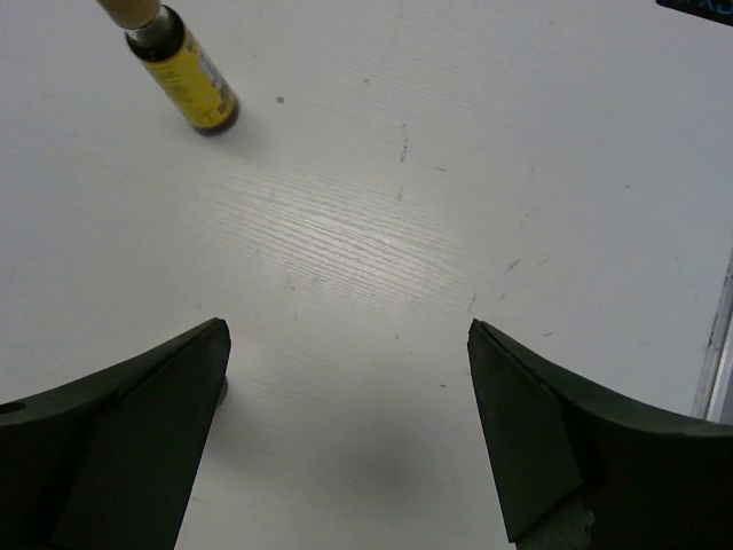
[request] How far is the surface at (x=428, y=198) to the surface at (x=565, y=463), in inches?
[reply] about 12 inches
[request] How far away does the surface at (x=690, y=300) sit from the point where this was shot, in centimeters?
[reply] about 36 centimeters
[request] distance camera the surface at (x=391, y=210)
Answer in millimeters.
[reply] about 364 millimeters
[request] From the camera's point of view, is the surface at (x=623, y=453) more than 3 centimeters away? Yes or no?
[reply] yes
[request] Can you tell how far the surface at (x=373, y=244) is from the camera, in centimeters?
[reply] about 36 centimeters
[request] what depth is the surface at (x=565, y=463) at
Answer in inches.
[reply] about 3 inches
